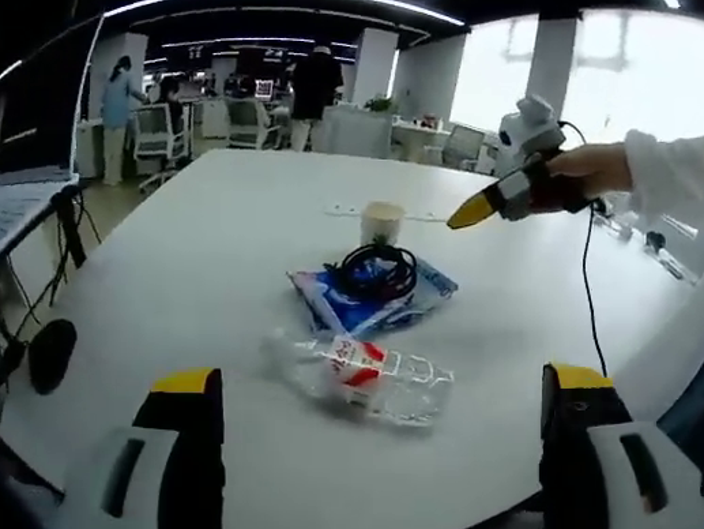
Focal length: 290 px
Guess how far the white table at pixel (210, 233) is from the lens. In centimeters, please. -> 47.1 cm
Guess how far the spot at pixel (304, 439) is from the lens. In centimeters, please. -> 21.0 cm
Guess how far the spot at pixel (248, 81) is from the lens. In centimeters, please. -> 233.4 cm
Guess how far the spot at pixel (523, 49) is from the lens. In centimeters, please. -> 232.8 cm
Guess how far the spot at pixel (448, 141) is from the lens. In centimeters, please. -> 300.6 cm
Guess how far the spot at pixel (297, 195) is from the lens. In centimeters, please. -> 66.9 cm
